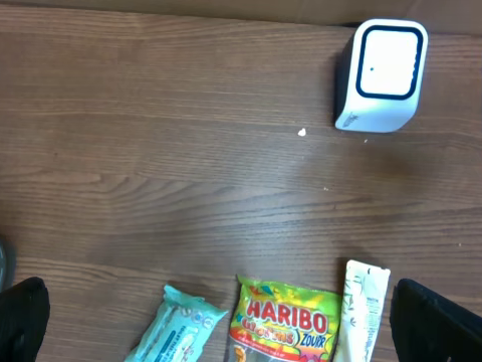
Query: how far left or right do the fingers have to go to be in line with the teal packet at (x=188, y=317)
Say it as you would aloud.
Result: left by three centimetres
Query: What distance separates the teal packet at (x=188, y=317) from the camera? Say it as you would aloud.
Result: thirty-nine centimetres
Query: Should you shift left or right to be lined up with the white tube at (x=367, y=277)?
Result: right
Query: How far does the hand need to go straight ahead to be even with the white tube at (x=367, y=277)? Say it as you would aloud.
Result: twenty-four centimetres
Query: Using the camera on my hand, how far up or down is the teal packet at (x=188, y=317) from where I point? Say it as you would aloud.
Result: down by twenty-five centimetres
